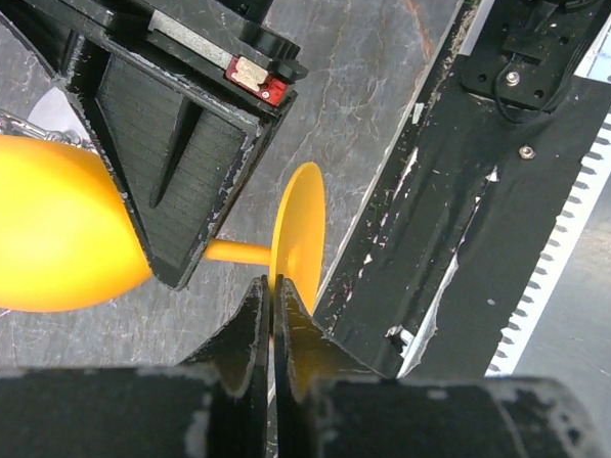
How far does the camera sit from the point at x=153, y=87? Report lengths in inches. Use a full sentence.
The point at x=153, y=87 lies at roughly 5.6 in from the camera.
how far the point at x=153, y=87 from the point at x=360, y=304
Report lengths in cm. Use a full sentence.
A straight line from the point at x=153, y=87 to the point at x=360, y=304 would be 25.4 cm long.
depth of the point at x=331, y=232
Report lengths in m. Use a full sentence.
From where the picture was taken, the point at x=331, y=232 is about 0.366 m away.
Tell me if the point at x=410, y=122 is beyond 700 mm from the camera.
no
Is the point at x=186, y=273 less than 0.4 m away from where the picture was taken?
yes
